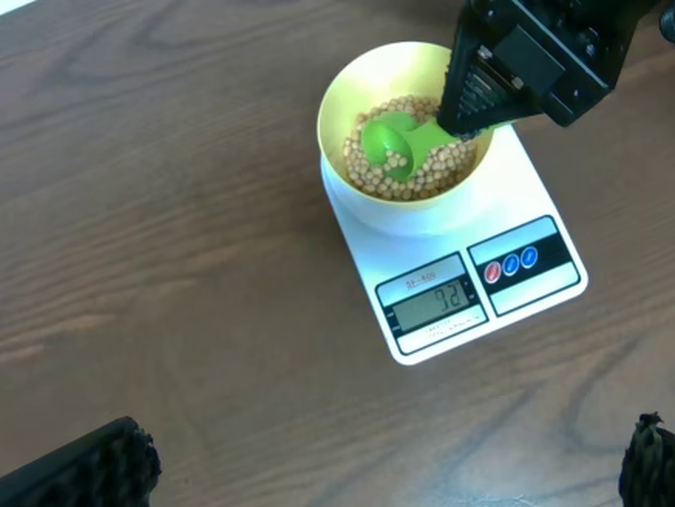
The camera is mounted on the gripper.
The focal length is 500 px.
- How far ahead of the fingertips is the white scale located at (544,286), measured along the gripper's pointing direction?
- 250 mm
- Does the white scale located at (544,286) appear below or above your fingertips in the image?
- above
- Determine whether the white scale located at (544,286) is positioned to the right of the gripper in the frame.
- yep
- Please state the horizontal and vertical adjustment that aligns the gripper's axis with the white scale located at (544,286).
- right 109 mm, then down 91 mm
